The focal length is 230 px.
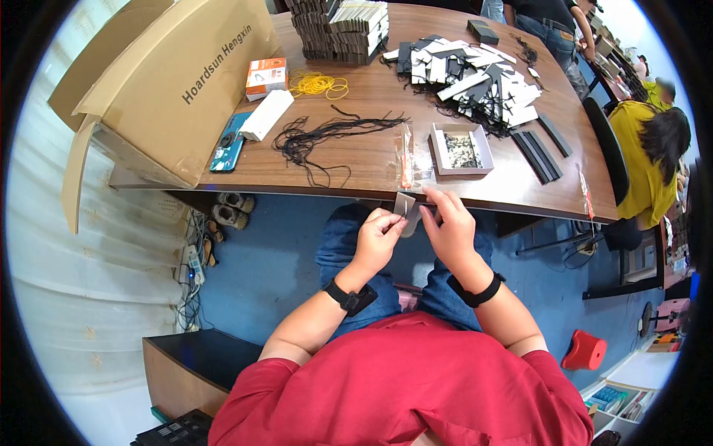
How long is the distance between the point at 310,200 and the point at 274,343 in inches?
37.59

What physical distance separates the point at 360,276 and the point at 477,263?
19.0 centimetres

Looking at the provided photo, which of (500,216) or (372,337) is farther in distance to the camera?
(500,216)

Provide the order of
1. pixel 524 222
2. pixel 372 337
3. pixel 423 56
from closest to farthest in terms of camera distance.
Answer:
pixel 372 337, pixel 423 56, pixel 524 222

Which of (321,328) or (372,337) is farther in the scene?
(321,328)

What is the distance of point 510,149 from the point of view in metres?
0.388

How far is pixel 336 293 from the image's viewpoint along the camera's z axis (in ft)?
1.201

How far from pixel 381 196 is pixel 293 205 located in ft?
2.986

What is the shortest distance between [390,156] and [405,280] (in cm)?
74.4

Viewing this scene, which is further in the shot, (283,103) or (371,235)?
(283,103)

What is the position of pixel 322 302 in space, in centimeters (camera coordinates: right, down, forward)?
(-5.6, 14.3, 35.9)

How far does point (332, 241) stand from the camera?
0.526m

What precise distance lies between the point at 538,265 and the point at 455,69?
46.36 inches

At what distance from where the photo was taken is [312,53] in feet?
1.620

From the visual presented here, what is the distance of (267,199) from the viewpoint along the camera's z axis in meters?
1.240

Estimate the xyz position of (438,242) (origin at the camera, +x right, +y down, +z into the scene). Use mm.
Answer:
(124, 41, 331)

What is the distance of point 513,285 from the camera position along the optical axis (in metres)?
1.010

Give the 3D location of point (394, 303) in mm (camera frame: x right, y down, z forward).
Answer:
(92, 211, 524)

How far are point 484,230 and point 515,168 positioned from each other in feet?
2.756

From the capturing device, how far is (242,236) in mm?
1172

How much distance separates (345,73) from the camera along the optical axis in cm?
48.5

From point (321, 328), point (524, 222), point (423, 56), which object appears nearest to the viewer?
point (321, 328)

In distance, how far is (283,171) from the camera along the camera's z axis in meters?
0.410
